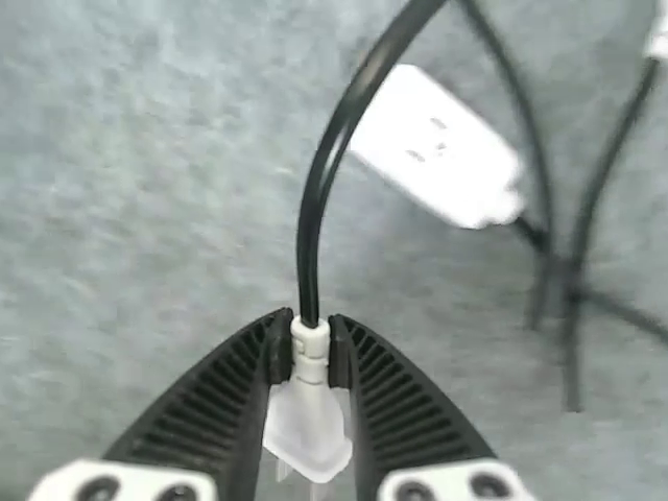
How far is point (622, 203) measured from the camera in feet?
0.578

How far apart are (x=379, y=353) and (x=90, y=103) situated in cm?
11.9

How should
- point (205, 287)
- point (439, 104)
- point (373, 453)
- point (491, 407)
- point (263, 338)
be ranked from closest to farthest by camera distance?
point (373, 453) < point (263, 338) < point (439, 104) < point (205, 287) < point (491, 407)

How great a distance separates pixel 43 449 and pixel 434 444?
155 mm

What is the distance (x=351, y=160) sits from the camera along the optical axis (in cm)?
16.2

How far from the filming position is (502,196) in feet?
0.498

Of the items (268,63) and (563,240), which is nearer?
(268,63)

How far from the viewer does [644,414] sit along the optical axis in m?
0.195

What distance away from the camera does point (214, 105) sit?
0.502 ft

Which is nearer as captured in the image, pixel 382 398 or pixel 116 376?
pixel 382 398

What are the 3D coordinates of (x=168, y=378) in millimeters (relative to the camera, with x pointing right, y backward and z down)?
(-63, -169, 46)

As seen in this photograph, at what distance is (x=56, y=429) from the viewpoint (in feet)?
0.552

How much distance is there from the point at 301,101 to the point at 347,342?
8.4 centimetres

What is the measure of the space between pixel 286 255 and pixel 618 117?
0.422 ft

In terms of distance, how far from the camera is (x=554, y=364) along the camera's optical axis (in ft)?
0.608

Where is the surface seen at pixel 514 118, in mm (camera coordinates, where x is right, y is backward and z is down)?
(59, -165, -46)

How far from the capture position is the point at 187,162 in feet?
0.510

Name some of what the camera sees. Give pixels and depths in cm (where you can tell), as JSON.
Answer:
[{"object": "white outlet socket", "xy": [438, 146], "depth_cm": 14.5}, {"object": "white two-prong plug", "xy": [308, 419]}]
